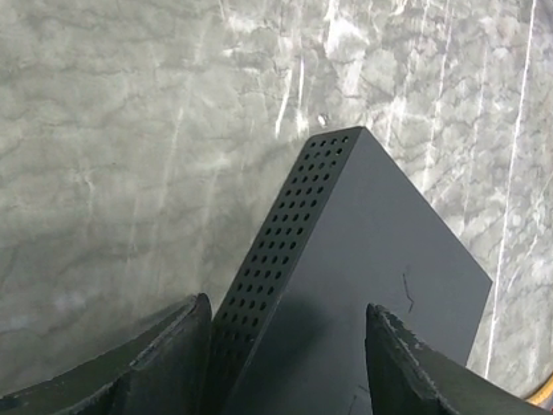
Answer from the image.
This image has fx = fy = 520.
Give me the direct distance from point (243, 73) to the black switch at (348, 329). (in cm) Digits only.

8.7

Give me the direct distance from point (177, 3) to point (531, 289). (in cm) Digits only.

24.4

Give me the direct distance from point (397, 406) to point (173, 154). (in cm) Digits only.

9.3

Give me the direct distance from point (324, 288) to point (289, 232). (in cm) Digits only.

2.0

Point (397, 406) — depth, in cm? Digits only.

9.6

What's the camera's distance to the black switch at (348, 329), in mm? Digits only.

157

